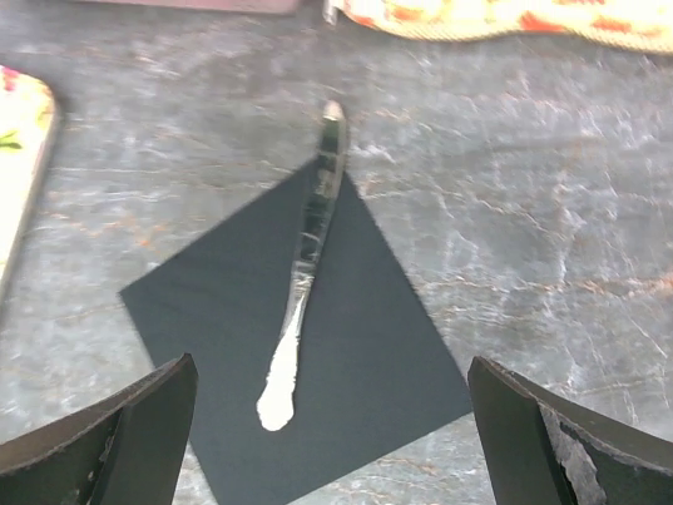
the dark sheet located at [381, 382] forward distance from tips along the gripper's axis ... 90mm
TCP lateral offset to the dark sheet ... 31mm to the right
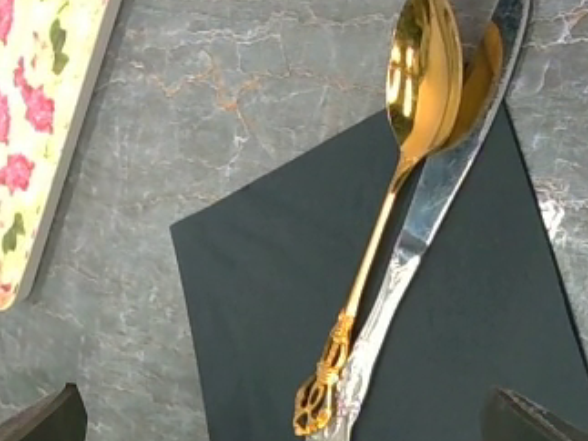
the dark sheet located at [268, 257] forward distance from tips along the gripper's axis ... 175mm
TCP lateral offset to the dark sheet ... 9mm to the left
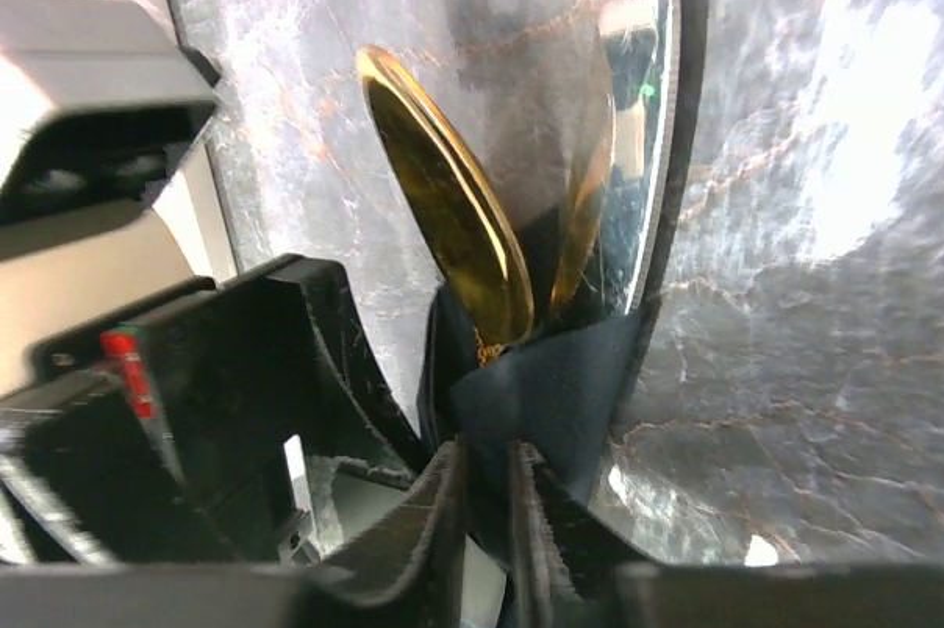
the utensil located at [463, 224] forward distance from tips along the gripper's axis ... 27mm
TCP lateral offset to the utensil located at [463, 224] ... 5mm to the left
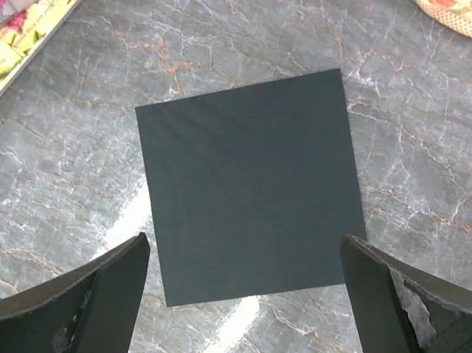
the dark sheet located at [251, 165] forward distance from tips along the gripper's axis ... 155mm
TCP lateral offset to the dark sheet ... 6mm to the right
